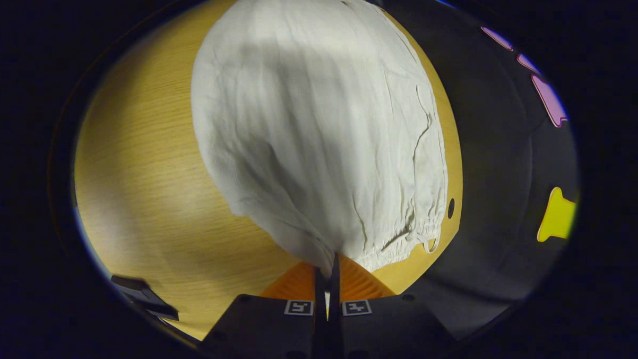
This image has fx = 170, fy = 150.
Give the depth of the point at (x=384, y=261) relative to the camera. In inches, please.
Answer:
7.1 in
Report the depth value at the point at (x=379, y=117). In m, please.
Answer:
0.158 m
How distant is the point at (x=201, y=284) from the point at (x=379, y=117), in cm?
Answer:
24.0 cm
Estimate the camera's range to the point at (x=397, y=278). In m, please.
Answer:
0.211 m
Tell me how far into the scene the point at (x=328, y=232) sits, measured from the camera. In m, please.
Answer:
0.133 m
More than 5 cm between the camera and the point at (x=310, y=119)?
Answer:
yep
